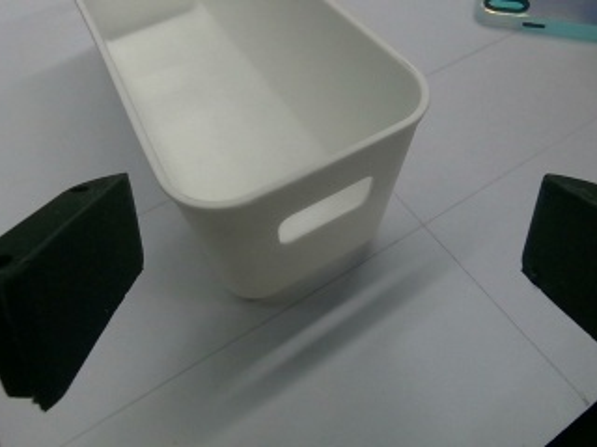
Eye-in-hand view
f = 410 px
From the camera, how far is point (0, 116)? Reply in plain English.
Point (0, 116) is at a depth of 280 millimetres.
Estimate depth: point (111, 295). Reply in plain English.
From where the picture was taken, point (111, 295) is about 83 millimetres away.
What is the direct line distance between point (217, 153) and point (111, 295)? Reply in plain English.
The actual distance between point (217, 153) and point (111, 295) is close to 179 millimetres.
